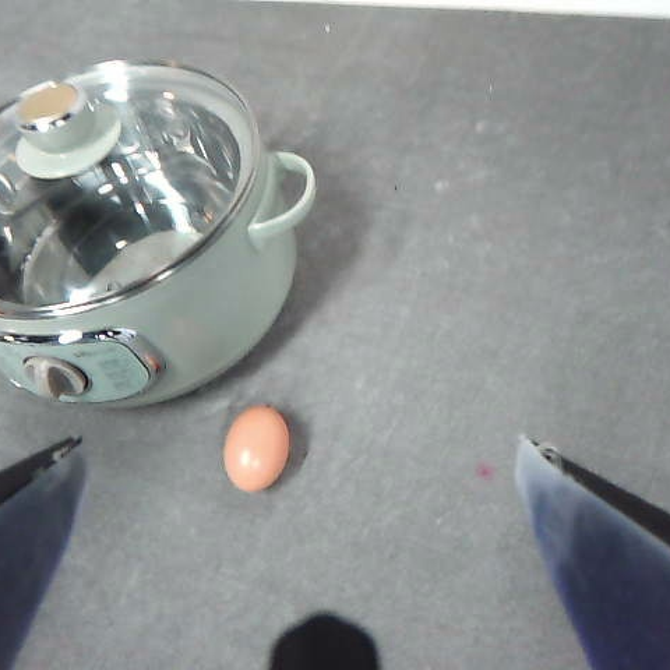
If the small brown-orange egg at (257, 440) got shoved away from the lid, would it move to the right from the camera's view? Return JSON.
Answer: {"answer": "yes"}
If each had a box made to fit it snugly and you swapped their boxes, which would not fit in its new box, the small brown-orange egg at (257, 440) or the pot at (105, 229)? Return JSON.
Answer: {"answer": "the pot"}
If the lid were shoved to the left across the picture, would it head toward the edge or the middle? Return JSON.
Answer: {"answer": "the edge"}
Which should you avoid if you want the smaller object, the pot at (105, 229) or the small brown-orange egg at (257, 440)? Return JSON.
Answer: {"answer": "the pot"}
